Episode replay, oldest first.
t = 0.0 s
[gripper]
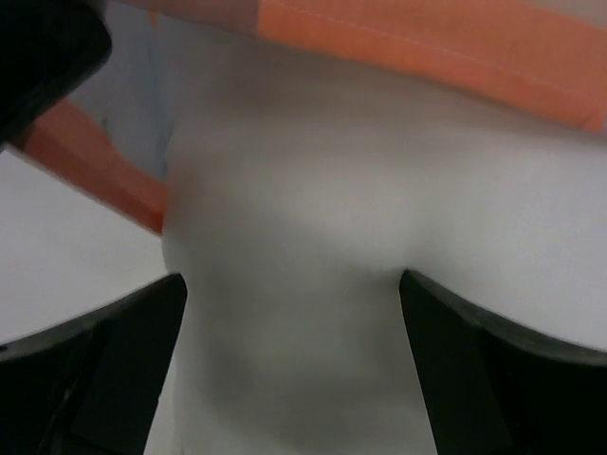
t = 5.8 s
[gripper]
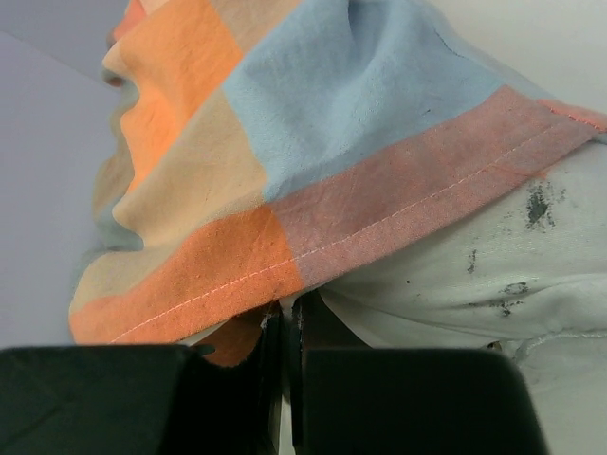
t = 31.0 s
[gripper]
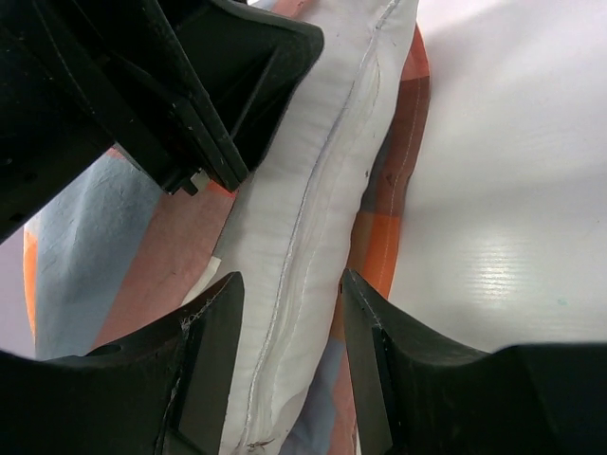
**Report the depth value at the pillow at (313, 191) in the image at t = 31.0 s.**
7.4 in

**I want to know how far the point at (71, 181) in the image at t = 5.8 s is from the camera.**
29.2 in

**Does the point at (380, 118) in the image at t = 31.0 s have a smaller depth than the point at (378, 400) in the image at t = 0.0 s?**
no

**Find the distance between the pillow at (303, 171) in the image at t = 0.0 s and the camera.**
5.8 in

